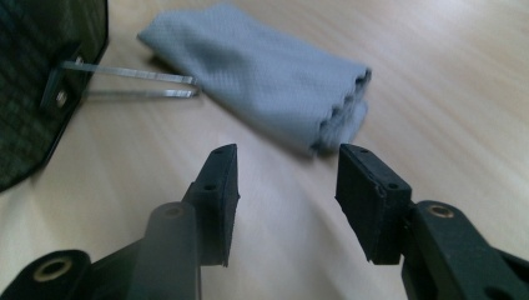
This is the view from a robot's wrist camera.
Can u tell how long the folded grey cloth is approx. 15.2 cm
